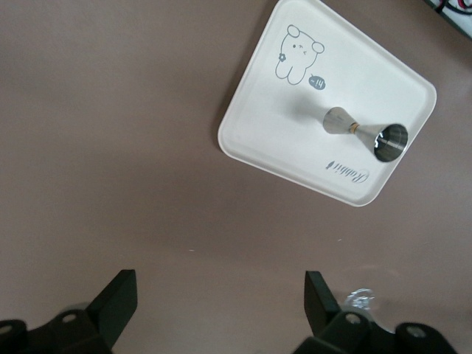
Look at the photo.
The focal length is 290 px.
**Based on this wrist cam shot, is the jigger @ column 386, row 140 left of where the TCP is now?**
no

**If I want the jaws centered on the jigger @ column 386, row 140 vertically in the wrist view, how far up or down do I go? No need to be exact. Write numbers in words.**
nine centimetres up

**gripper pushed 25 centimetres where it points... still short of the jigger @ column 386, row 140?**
no

